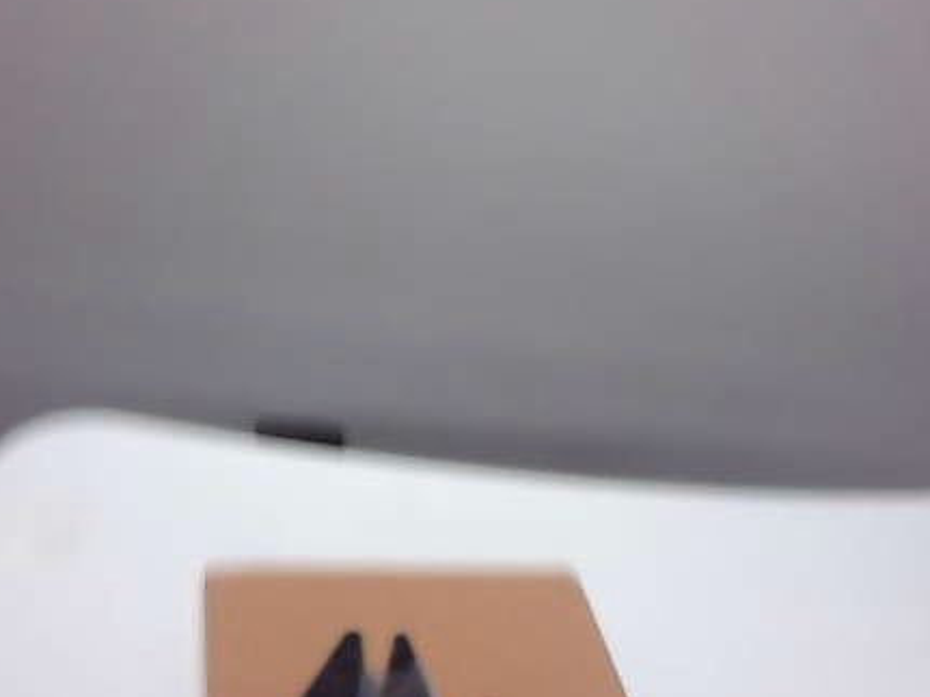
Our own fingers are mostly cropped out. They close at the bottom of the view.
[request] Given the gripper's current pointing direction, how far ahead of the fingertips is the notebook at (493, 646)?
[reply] Around 0.241 meters to go.
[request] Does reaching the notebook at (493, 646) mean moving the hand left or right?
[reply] Right!
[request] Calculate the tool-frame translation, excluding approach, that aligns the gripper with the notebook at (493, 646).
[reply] You'd move 0.018 meters right and 0.277 meters down.
